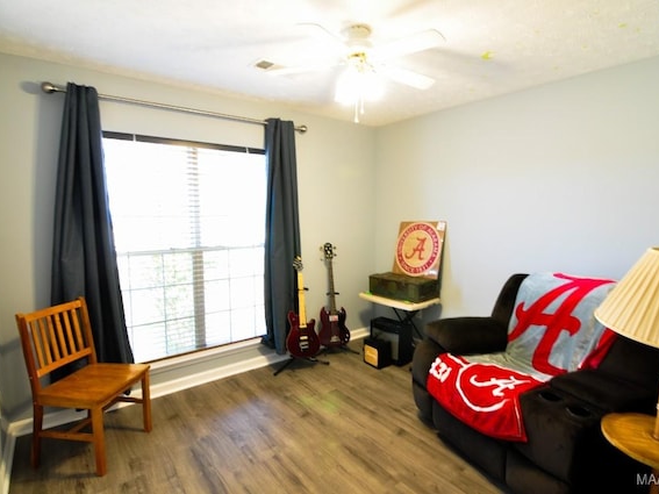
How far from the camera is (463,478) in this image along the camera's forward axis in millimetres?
1849

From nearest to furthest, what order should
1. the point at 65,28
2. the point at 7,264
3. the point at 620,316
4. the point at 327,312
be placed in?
1. the point at 620,316
2. the point at 65,28
3. the point at 7,264
4. the point at 327,312

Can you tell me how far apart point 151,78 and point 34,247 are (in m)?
1.36

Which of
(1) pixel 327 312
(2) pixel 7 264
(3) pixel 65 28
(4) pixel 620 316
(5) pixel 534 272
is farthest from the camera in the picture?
(1) pixel 327 312

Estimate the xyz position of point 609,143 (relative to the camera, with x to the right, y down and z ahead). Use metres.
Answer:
(1.82, -0.67, 2.23)

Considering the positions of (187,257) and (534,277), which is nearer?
(534,277)

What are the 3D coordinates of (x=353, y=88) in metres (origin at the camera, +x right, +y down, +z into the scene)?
(0.15, -0.94, 2.09)

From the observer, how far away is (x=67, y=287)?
2.26 metres

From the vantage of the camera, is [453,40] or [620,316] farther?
[453,40]

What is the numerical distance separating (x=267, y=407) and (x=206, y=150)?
2.05 m

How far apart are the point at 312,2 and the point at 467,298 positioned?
2.54m

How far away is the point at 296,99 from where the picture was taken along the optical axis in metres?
2.93

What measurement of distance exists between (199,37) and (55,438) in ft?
7.90

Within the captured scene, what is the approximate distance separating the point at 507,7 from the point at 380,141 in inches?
90.7

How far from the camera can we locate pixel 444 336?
7.58ft

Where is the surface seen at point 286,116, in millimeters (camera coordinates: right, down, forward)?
(-390, -1188, 3228)

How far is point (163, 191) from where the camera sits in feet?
8.85

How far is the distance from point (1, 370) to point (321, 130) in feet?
9.71

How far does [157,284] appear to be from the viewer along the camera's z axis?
273 centimetres

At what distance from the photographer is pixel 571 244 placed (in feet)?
8.03

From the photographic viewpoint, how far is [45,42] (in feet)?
6.53

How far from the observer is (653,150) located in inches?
81.4
